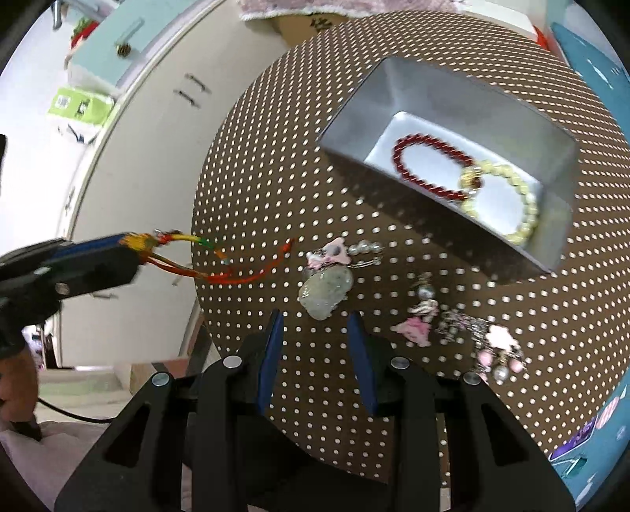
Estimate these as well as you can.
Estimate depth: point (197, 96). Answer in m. 0.647 metres
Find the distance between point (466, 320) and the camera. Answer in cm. 13.4 centimetres
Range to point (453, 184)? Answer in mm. 149 millimetres
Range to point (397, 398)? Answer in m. 0.063 metres
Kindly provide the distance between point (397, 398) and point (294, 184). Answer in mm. 184 millimetres
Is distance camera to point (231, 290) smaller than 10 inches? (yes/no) yes
